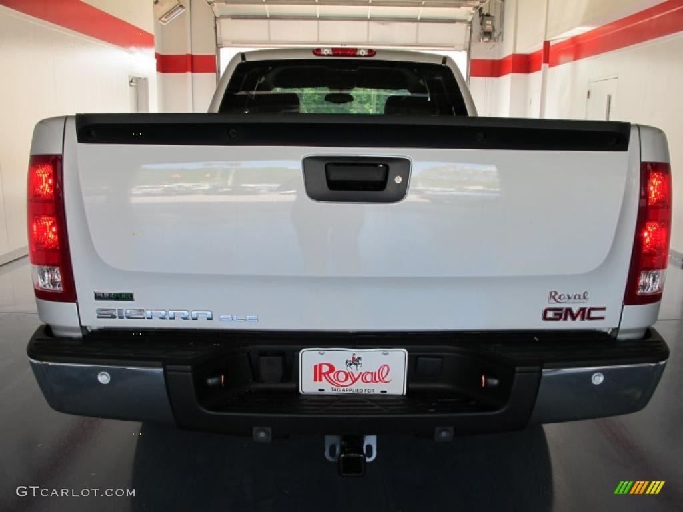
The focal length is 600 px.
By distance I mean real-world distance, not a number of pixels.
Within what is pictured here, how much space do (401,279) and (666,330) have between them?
3.38 metres

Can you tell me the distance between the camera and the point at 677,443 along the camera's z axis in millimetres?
2697

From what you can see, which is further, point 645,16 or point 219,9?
point 219,9

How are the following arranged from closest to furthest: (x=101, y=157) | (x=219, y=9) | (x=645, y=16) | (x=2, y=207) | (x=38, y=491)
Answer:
(x=101, y=157), (x=38, y=491), (x=2, y=207), (x=645, y=16), (x=219, y=9)

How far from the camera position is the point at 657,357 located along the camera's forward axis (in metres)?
1.74

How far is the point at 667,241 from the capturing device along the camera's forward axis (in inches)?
69.7

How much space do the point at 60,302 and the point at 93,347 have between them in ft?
0.53

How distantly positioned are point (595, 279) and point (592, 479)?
3.54ft

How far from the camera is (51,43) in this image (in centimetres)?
710

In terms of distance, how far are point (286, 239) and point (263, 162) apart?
0.22 m

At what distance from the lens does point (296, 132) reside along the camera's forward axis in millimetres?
1646

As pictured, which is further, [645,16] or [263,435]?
[645,16]

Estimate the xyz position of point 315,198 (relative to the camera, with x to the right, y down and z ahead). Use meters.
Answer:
(-0.07, -0.16, 1.64)

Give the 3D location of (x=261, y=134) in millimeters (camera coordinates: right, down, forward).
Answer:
(-220, -333, 1641)

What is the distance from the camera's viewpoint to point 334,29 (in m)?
14.8

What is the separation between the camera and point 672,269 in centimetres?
635

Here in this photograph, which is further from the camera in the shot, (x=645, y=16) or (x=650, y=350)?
(x=645, y=16)

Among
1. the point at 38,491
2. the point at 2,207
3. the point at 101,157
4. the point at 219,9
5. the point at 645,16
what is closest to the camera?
the point at 101,157

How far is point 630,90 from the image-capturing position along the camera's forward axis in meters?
8.24

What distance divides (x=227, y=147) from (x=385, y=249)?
51 centimetres

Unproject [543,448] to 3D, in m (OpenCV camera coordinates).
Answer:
(0.89, 0.84, 2.63)

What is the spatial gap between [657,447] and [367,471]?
132cm

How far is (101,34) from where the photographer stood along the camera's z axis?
8688 millimetres
